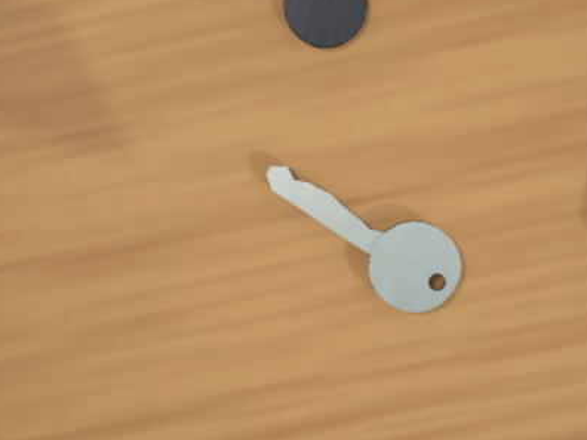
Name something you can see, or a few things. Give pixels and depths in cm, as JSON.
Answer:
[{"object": "key", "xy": [389, 249], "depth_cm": 18.7}, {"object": "coin", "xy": [325, 5], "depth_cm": 18.4}]

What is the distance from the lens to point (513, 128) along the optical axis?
0.185 metres

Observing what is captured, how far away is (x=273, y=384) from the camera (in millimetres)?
195

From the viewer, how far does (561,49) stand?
0.183m

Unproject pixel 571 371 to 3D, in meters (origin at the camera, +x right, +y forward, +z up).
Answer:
(0.064, 0.189, -0.035)

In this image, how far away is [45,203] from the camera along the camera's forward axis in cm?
19.6

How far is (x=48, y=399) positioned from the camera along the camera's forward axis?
20.0 cm

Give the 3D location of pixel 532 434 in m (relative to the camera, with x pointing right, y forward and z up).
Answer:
(0.056, 0.191, -0.050)

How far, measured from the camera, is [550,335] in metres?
0.189

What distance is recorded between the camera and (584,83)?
18.3 centimetres

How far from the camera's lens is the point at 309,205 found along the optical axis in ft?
0.616
